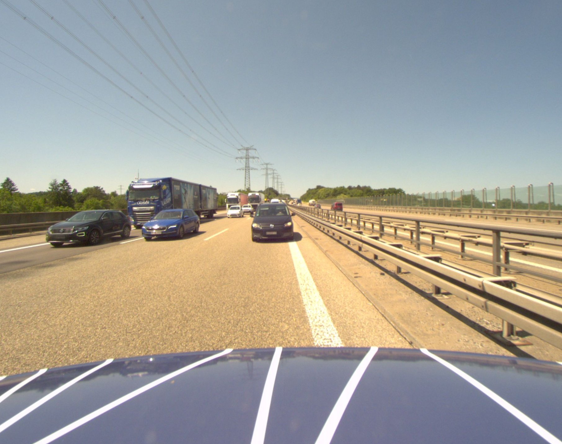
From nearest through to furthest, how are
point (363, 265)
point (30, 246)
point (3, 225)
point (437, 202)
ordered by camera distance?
1. point (363, 265)
2. point (30, 246)
3. point (3, 225)
4. point (437, 202)

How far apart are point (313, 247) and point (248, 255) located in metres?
2.62

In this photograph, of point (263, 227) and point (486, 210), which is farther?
point (486, 210)

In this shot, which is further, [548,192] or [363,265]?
[548,192]

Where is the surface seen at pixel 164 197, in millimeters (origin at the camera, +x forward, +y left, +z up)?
(20518, 8603, 1832)

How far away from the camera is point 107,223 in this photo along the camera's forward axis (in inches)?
518

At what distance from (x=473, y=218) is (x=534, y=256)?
1271 inches

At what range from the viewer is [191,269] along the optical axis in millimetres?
7606

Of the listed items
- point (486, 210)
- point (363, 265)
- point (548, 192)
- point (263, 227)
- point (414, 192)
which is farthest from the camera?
point (414, 192)

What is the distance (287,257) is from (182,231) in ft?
23.2

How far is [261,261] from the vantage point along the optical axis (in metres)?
8.49

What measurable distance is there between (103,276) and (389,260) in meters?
6.74

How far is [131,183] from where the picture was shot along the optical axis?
20469 millimetres

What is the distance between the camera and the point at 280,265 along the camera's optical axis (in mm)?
7749

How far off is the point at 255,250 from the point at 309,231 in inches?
241

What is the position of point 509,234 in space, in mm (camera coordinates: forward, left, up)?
(16517, -13203, -676)

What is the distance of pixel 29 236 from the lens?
56.4ft

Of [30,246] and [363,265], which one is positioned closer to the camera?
[363,265]

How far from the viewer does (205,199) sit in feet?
106

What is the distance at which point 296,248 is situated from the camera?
10.5 meters

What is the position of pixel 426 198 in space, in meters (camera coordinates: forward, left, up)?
(46.47, -23.80, 3.89)

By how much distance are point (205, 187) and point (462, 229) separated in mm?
25073

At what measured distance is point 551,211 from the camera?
24.9m
